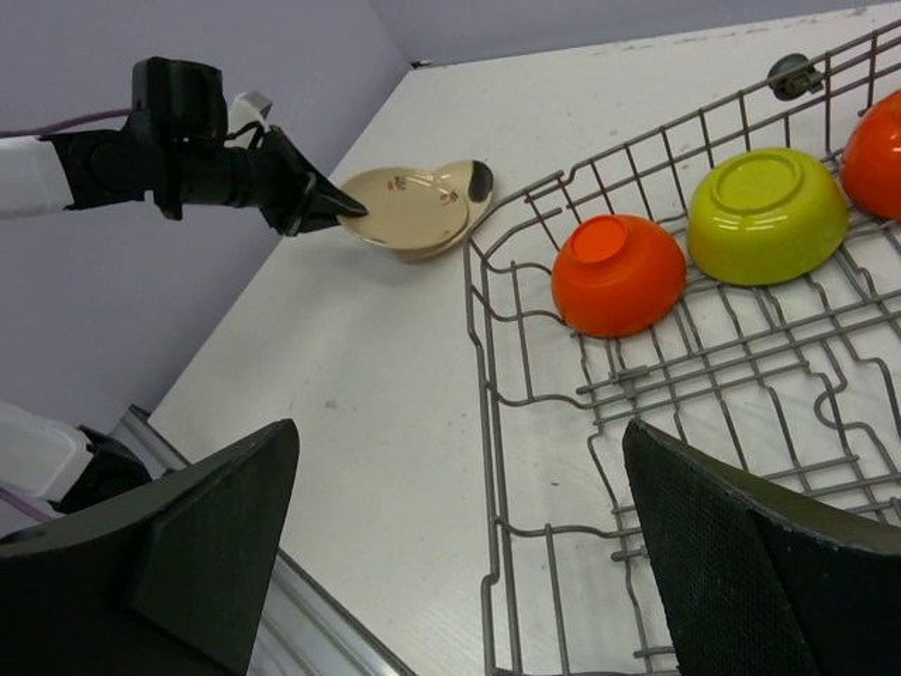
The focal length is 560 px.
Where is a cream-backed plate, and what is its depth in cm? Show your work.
Position in the image: (417, 211)
Endpoints: (363, 204), (466, 218)
Size in the image = √((466 − 363)² + (218 − 204)²) = 104 px
Real size ≈ 12.2 cm
Depth = focal length × real size / size in the image = 560 × 12.2 / 104 = 65.7 cm
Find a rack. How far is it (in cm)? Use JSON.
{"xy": [775, 379], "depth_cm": 37.6}
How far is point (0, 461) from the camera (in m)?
0.433
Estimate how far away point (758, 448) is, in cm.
35.8
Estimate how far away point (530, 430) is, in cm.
45.4
